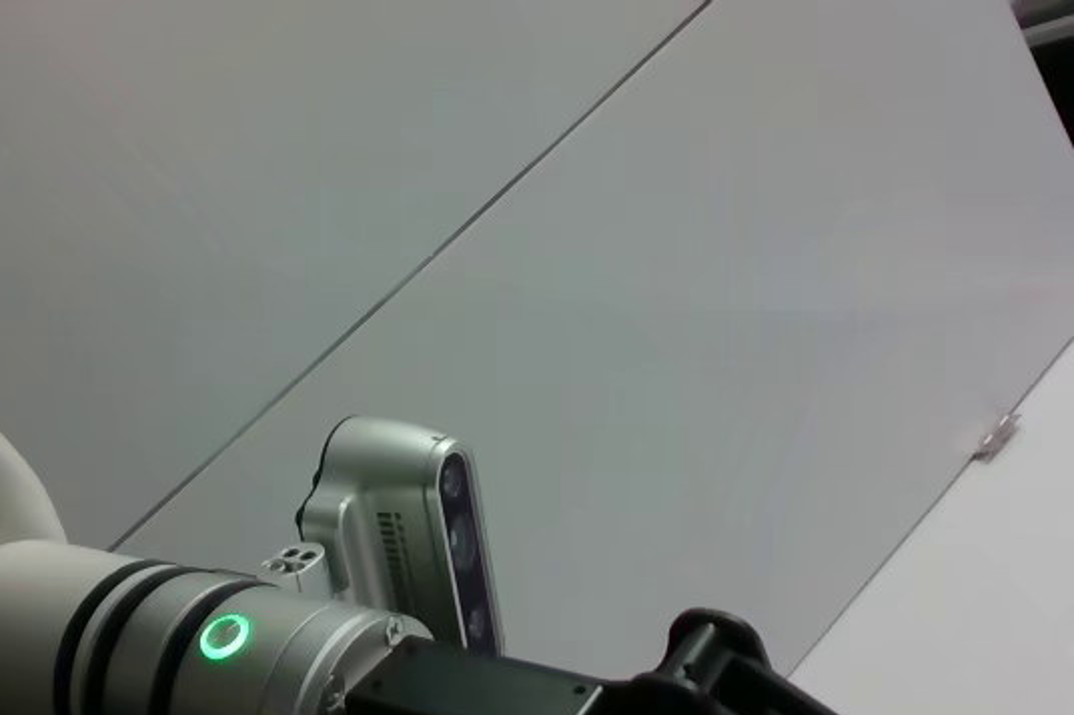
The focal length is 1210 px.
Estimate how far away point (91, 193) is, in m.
0.616
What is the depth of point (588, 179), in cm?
72.3
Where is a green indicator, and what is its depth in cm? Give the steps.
Position in the image: (225, 635)
Edges: (200, 649), (251, 624)
Size in the image = √((251 − 200)² + (649 − 624)²) = 57 px
Physical size ≈ 1.5 cm
Distance = focal length × physical size / size in the image = 1210 × 1.5 / 57 = 31.8 cm
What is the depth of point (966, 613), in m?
0.797
